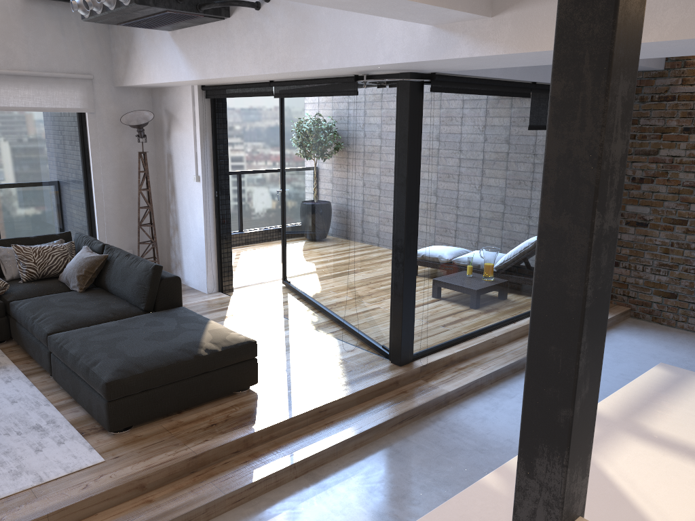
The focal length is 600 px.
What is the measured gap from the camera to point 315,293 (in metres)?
5.84

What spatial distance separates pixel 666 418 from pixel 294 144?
4520 millimetres

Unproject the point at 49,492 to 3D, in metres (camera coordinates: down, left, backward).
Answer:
(1.06, 1.42, -2.88)

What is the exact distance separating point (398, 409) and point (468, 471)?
673 mm

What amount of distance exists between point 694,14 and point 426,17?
1136 mm

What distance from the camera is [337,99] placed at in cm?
498

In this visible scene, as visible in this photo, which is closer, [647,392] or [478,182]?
[647,392]

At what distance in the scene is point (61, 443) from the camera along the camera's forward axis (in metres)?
3.30

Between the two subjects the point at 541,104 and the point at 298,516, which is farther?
the point at 541,104

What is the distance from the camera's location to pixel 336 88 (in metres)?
4.38

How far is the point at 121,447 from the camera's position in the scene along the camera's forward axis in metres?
3.27

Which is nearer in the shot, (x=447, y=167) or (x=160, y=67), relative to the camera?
(x=447, y=167)

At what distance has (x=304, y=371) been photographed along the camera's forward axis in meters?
4.29

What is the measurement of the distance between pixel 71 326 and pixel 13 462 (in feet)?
3.97

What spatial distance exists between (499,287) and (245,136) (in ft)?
131

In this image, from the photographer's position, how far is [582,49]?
0.94 m

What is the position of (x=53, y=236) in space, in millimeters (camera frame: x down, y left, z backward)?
(-309, 2718, -5572)

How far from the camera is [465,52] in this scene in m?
2.99

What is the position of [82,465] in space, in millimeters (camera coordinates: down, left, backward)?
(1006, 1360, -3087)

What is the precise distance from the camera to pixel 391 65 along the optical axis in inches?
136

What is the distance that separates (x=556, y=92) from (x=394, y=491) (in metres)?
2.71

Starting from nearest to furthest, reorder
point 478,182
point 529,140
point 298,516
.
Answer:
point 298,516 < point 478,182 < point 529,140

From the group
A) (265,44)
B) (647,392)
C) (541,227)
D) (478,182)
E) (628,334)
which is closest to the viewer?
(541,227)
